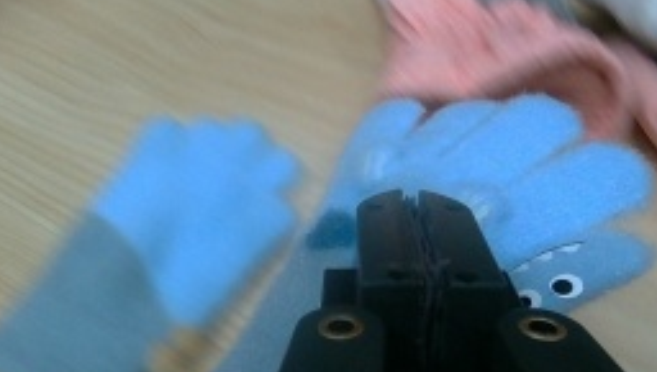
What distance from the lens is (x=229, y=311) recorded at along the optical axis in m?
0.198

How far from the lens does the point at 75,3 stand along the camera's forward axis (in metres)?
0.329

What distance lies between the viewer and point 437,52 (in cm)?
21.6

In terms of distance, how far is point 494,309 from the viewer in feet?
0.239

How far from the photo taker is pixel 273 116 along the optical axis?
26.0cm

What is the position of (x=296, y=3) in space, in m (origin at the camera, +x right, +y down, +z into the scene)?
(-0.017, -0.101, 0.317)

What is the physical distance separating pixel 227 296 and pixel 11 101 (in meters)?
0.165

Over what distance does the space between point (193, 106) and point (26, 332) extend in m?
0.125

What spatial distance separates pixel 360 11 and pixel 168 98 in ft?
0.374

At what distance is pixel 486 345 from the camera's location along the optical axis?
7.4cm

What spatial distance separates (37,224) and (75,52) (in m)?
0.111

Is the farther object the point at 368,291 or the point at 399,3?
the point at 399,3

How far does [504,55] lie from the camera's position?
20.4cm

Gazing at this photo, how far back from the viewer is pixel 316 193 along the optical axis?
0.752 ft

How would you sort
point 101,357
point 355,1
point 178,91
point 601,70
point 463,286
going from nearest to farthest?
point 463,286 < point 101,357 < point 601,70 < point 178,91 < point 355,1

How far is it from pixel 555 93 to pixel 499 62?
0.086ft

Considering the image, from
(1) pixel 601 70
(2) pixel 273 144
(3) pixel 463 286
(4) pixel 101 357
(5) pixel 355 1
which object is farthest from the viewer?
(5) pixel 355 1

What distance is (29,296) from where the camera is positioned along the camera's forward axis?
7.59 inches

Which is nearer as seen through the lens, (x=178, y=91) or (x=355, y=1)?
(x=178, y=91)

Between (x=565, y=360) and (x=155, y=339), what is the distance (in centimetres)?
14.8

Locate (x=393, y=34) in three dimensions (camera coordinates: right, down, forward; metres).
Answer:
(0.030, -0.068, 0.256)

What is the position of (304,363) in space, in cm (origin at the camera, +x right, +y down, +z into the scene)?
(-0.3, 2.1, 6.4)

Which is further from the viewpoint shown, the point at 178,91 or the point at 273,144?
the point at 178,91
